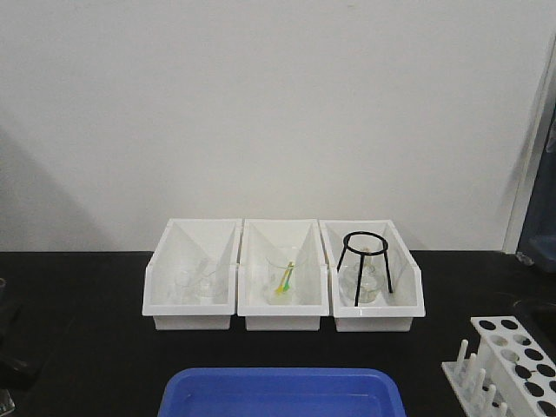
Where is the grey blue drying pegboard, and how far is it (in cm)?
(537, 243), 94.1 cm
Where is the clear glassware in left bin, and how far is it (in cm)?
(191, 285), 85.8 cm
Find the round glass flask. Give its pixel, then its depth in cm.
(369, 291), 83.9 cm
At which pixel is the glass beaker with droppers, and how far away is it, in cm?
(282, 266), 92.1 cm
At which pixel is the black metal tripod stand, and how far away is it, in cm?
(346, 241), 90.0 cm
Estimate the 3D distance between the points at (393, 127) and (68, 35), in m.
0.66
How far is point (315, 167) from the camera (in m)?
0.92
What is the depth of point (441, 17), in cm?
80.6
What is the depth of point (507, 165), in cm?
92.1
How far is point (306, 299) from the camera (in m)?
0.84
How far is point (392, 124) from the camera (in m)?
0.88
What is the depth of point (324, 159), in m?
0.91
